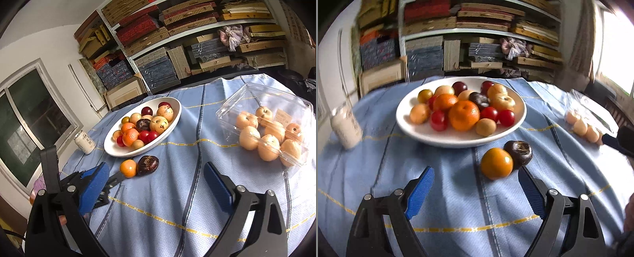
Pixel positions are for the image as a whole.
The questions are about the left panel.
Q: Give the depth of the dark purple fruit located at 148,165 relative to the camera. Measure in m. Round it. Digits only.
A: 0.23
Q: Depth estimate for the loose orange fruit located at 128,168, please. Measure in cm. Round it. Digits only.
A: 23
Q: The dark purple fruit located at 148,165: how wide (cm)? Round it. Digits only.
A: 4
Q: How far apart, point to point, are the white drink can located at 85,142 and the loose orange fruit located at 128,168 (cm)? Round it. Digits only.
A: 29
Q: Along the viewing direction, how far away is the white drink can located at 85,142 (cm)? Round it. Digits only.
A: 41
